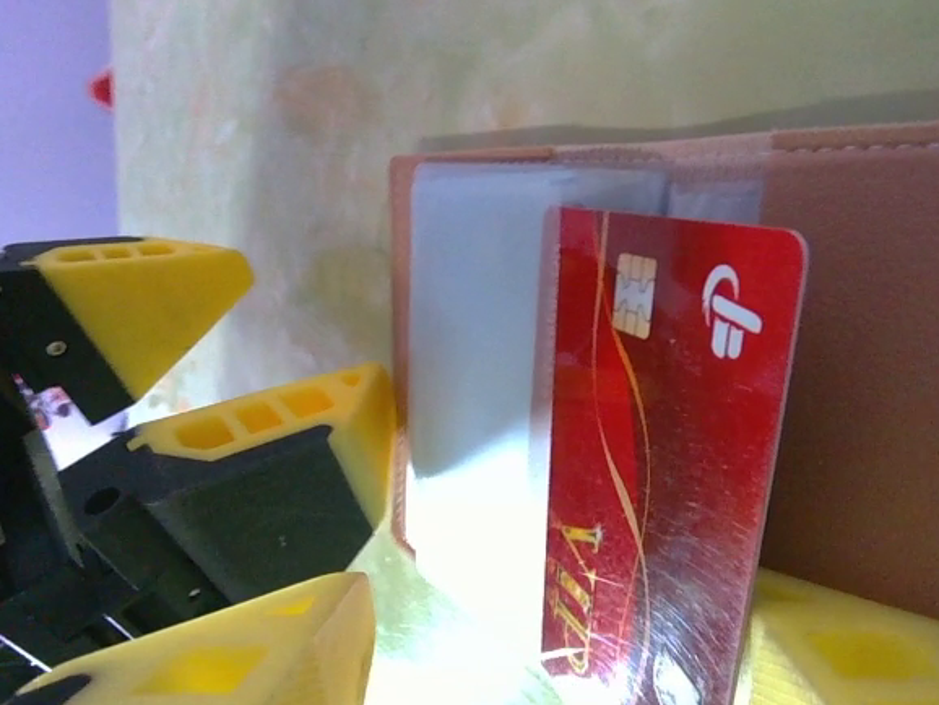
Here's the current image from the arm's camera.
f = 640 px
closer to TCP (the red card located at (675, 462)/the pale grey pocket located at (471, 332)) - the red card
